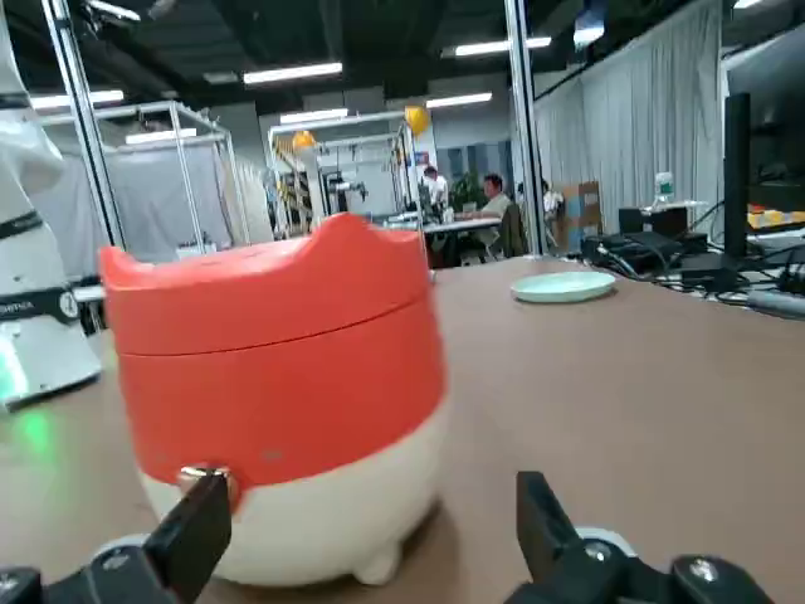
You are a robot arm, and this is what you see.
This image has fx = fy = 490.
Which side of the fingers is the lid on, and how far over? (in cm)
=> 4.7 cm left, more or less.
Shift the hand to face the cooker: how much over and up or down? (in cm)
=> It needs 4.1 cm left and 0.3 cm up.
